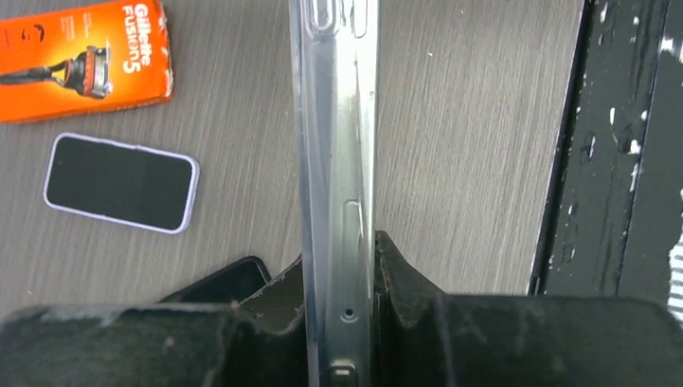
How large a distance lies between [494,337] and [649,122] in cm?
41.2

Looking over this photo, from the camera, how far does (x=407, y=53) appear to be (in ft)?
1.249

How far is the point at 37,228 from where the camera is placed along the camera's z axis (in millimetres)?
429

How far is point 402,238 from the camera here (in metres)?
0.376

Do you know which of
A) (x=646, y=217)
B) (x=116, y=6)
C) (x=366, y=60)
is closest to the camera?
(x=366, y=60)

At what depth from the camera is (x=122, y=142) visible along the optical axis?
1.342 feet

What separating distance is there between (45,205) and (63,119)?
0.292ft

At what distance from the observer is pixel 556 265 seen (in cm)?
35.5

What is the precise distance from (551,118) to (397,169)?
148mm

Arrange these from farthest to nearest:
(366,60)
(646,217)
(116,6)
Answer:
(116,6), (646,217), (366,60)

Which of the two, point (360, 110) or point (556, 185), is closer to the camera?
point (360, 110)

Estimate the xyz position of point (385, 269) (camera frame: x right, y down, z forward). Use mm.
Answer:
(11, 19, 102)

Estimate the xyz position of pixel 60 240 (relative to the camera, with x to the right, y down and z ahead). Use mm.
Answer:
(-284, 47, 425)

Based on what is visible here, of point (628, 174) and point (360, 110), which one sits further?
point (628, 174)

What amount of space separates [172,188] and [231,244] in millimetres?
78

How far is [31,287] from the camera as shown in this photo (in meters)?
0.427

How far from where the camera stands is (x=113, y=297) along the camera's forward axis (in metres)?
0.415

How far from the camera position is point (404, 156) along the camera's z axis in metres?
0.378

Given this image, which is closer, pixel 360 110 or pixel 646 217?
pixel 360 110

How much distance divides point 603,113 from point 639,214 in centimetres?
9.5

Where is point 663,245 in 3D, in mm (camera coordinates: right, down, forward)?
(280, 45, 340)

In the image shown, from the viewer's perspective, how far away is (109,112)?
1.385 ft

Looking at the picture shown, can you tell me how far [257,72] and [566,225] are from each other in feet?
1.057
